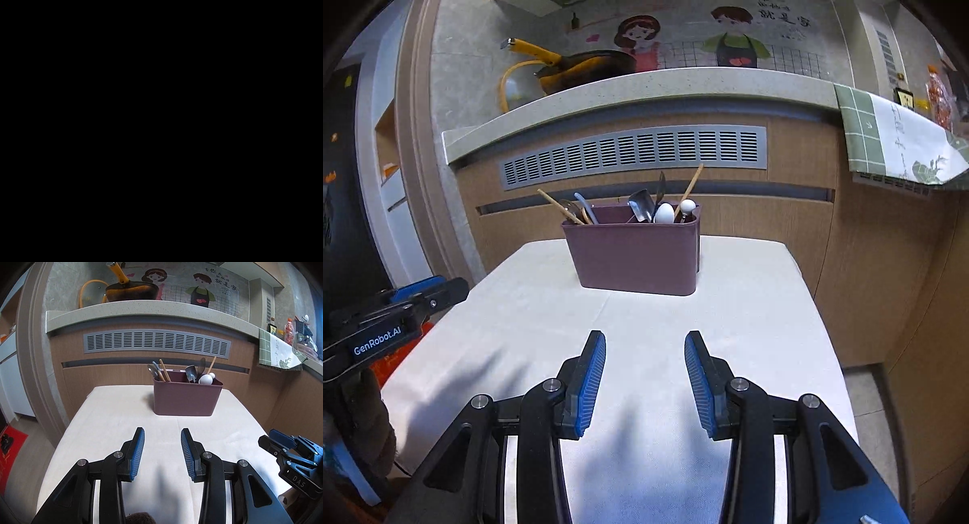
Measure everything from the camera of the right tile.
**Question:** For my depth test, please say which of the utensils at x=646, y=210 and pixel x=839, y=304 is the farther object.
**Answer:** pixel x=839, y=304

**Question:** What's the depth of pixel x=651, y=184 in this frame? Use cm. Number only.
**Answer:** 45.6

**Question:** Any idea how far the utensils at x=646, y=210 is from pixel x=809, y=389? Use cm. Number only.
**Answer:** 30.1

